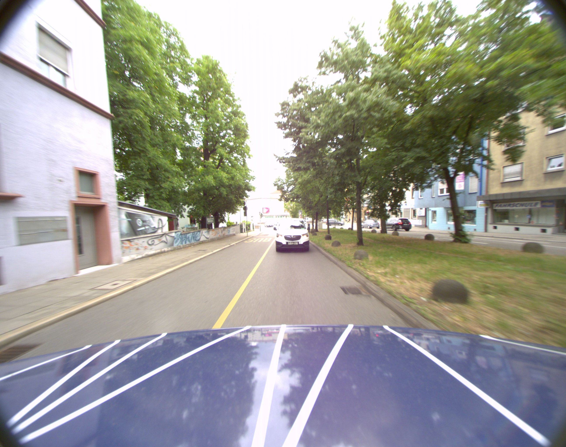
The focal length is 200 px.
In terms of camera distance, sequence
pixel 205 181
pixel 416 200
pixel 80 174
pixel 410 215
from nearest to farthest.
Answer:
pixel 80 174 → pixel 205 181 → pixel 416 200 → pixel 410 215

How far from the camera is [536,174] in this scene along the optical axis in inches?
574

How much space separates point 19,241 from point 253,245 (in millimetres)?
10827

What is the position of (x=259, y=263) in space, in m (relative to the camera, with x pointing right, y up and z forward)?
(-1.04, -1.56, 8.31)

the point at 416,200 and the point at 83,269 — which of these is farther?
the point at 416,200

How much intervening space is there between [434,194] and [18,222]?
32.4 metres

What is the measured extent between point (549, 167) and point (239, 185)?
22.4 meters

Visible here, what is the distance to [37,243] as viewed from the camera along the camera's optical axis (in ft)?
17.1

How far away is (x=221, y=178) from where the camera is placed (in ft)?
49.1

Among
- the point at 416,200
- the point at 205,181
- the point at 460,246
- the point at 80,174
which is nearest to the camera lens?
the point at 80,174

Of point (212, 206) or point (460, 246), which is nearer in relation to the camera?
point (460, 246)

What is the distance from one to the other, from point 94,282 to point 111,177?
395cm

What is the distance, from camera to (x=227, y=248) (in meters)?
13.5

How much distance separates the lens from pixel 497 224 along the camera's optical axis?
17336 millimetres

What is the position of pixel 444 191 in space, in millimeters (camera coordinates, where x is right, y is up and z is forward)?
(18322, 3928, 22663)

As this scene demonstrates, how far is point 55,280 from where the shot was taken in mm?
5624

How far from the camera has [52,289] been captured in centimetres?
526

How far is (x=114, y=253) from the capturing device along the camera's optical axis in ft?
24.8

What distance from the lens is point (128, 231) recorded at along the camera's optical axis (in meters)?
8.65

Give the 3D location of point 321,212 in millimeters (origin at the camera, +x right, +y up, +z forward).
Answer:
(4585, 1644, 24497)

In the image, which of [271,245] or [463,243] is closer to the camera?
[463,243]

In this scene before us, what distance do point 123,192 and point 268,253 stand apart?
889 cm

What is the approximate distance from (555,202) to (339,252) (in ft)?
57.1
